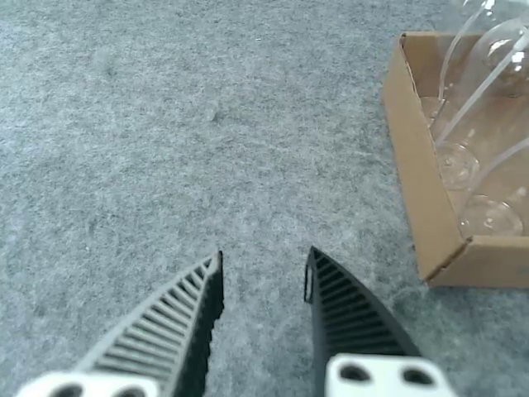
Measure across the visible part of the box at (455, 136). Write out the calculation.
Actual span ≈ 13.6 cm
Edge pixels: (455, 33), (455, 285)
Span in the image = 285 − 33 = 252 px
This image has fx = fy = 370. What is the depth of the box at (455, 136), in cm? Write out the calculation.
Distance = focal length × actual span / span in the image = 370 × 13.6 / 252 = 20.0 cm
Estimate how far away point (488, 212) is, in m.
0.23
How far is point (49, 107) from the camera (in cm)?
28.8
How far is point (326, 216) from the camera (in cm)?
23.1
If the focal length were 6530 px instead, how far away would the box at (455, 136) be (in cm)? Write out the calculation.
Distance = focal length × actual span / span in the image = 6530 × 13.6 / 252 = 352.4 cm
